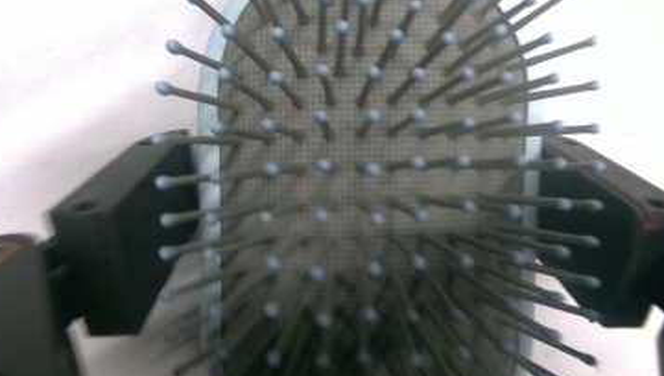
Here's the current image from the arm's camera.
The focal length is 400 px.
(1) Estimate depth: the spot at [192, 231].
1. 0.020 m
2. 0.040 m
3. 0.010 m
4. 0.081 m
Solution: 4.
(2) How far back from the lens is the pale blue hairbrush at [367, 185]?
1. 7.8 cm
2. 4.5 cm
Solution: 1.
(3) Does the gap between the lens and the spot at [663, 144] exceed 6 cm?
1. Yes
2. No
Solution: 1.
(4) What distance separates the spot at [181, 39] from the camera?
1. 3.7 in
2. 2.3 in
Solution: 1.
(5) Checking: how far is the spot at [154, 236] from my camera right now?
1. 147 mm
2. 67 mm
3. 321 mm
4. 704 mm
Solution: 2.
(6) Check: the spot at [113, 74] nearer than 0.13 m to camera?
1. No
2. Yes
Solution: 2.
